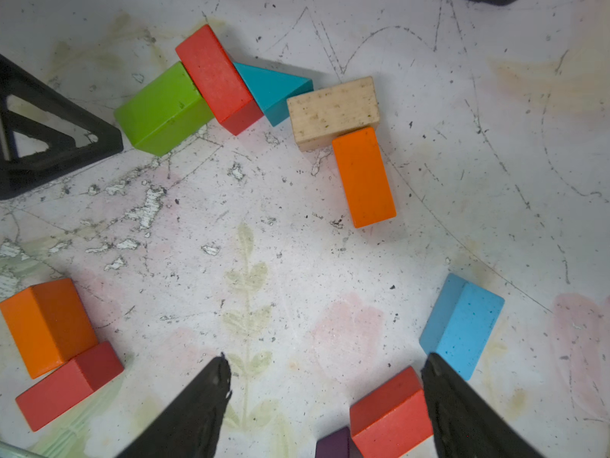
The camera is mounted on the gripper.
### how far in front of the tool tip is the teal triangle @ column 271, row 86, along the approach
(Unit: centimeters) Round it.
Approx. 13 centimeters

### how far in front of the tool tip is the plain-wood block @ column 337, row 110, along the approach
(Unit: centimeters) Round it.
Approx. 13 centimeters

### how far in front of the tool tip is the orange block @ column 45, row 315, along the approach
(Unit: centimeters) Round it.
Approx. 8 centimeters

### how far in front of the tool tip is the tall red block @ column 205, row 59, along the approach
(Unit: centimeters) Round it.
Approx. 14 centimeters

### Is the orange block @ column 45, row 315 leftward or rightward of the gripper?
Left

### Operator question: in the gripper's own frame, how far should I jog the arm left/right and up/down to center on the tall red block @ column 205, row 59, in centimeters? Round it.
8 centimeters to the left and 10 centimeters up

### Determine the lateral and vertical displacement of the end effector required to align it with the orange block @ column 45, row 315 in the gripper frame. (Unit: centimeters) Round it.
21 centimeters to the left and 5 centimeters down

